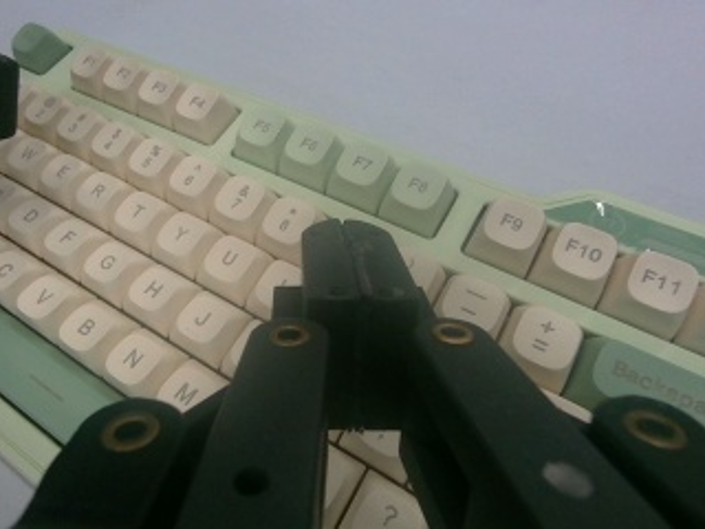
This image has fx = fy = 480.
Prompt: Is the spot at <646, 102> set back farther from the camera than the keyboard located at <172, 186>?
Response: Yes

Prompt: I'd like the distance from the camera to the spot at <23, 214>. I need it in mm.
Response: Around 150 mm

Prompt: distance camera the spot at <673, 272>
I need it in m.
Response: Around 0.13 m

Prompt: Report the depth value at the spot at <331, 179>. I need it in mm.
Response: Around 150 mm

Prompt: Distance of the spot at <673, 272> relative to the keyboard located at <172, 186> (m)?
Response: Around 0.14 m

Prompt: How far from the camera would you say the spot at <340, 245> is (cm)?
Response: Around 10 cm

